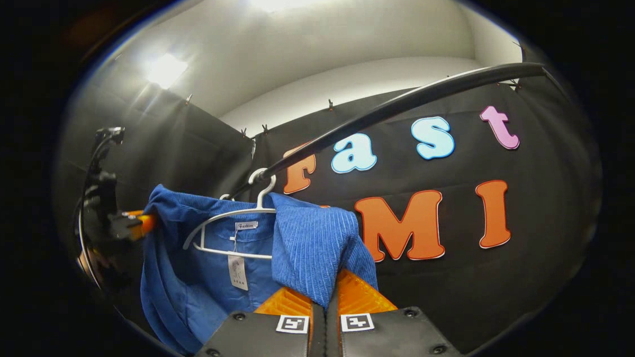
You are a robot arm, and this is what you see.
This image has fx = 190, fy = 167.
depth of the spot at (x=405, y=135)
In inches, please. 31.3 inches
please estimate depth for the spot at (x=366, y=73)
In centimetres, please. 120.9 centimetres
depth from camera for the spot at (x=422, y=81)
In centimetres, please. 88.1 centimetres
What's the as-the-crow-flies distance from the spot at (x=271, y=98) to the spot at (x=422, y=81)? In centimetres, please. 153.5 centimetres
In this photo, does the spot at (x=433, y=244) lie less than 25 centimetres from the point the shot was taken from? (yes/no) No
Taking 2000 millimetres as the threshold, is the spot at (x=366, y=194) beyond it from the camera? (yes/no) No
